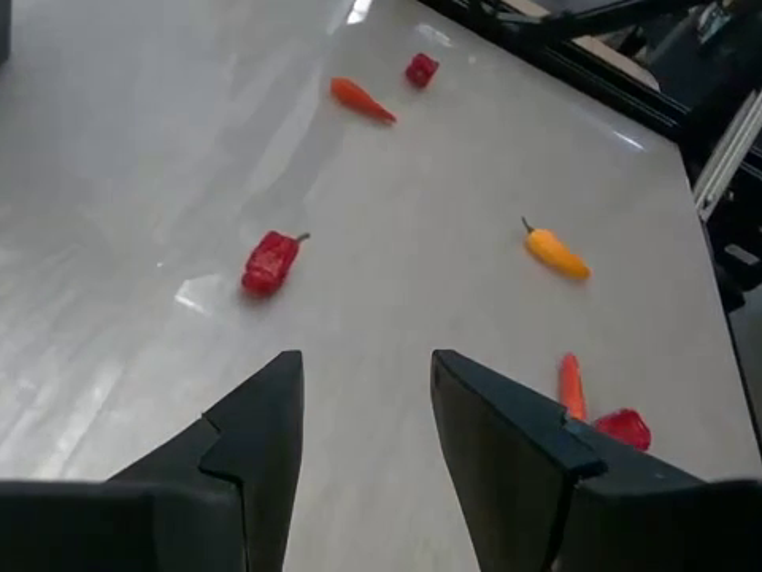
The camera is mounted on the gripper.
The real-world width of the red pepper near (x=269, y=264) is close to 22 millimeters.
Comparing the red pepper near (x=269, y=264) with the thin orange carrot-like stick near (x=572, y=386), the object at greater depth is the thin orange carrot-like stick.
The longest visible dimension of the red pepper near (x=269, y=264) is 36 millimeters.
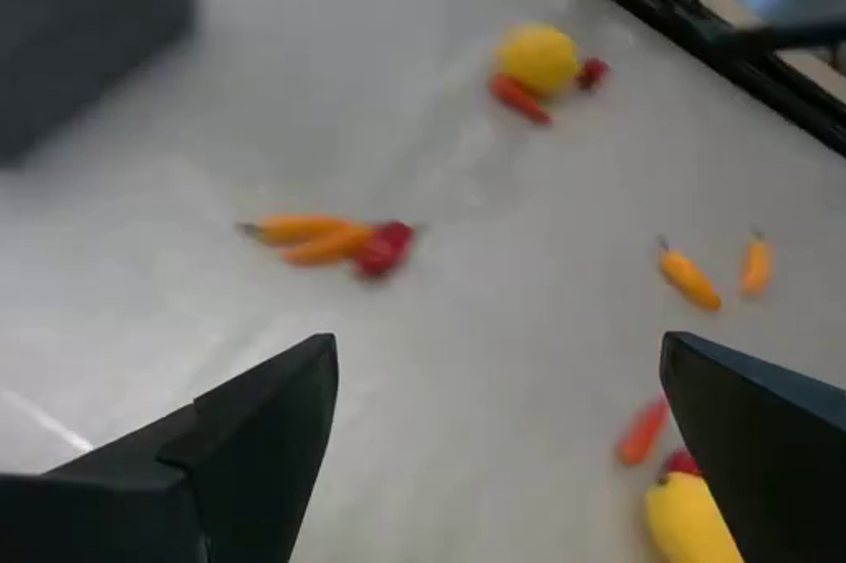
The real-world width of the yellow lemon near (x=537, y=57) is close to 63 millimeters.
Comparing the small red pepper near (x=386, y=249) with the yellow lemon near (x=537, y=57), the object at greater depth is the yellow lemon.
